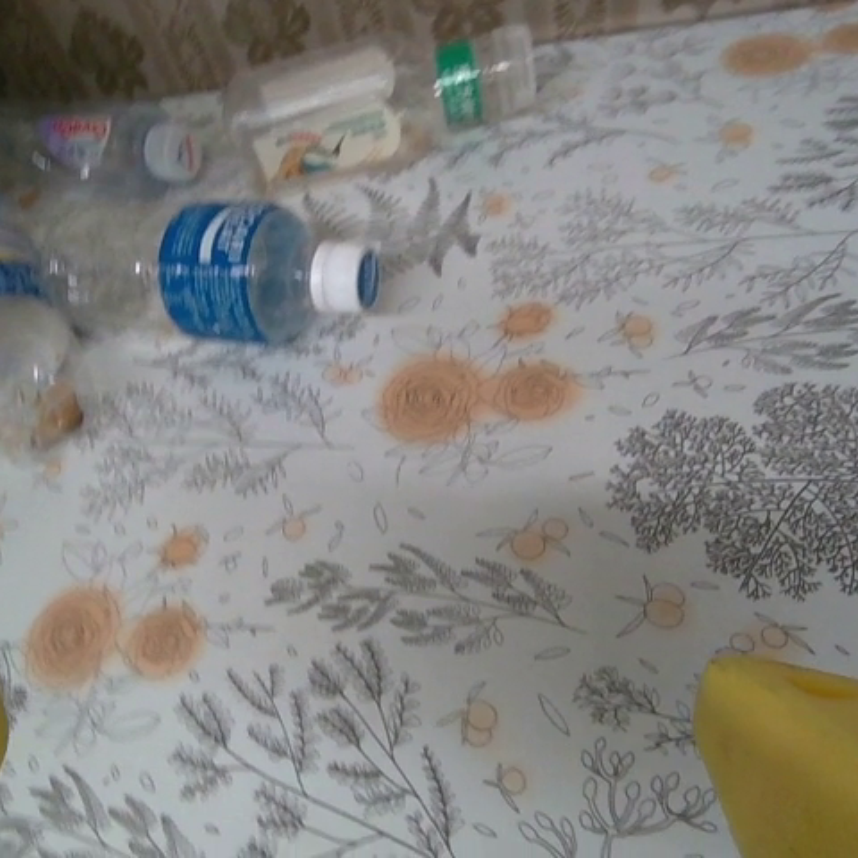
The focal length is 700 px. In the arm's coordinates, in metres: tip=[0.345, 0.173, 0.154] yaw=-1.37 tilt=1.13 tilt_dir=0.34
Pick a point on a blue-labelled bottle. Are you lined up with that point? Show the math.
Blue-labelled bottle: pixel (8, 356)
Spot straight below the gripper: (486, 839)
Offset right in the picture ~ -0.176 m
Offset up in the picture ~ 0.187 m
Picture right, in the arm's axes = (cos(yaw), sin(yaw)) = (cos(-1.37), sin(-1.37)) = (0.199, -0.980)
Picture up, in the arm's axes = (-sin(yaw), cos(yaw)) = (0.980, 0.199)
Move = offset right * picture right + offset up * picture up = -0.176 * (0.199, -0.980) + 0.187 * (0.980, 0.199) = (0.148, 0.210) m
Goal = tip + move = (0.345, 0.173) + (0.148, 0.210) = (0.493, 0.383) m
Length of the move = sqrt(0.148**2 + 0.210**2) = 0.257 m
Lined up (within 0.02 m)? 0.257 >= 0.02, so no
